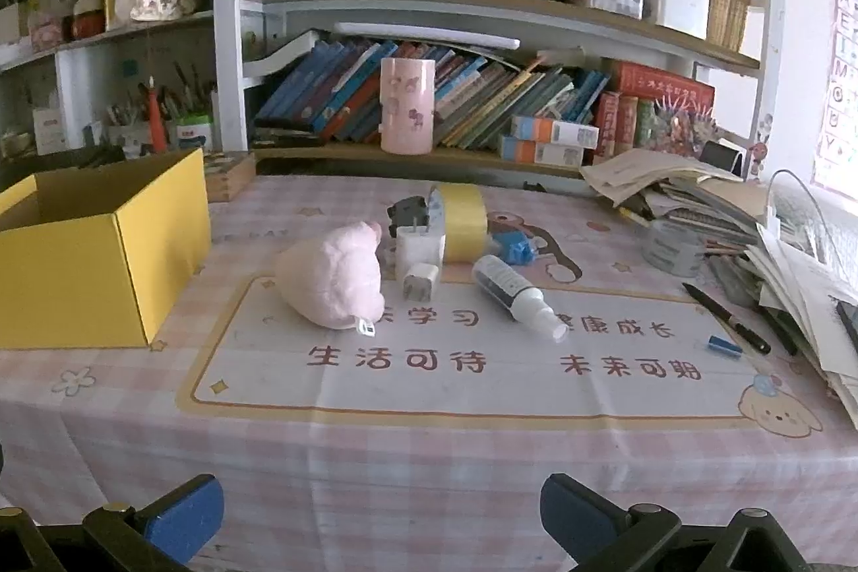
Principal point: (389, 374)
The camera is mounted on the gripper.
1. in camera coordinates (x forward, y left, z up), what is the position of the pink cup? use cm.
(69.3, -4.5, 39.5)
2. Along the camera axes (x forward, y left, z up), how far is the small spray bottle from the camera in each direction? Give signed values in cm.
(39.8, -11.5, 5.5)
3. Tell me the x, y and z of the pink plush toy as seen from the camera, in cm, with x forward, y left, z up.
(35.3, 3.3, 5.6)
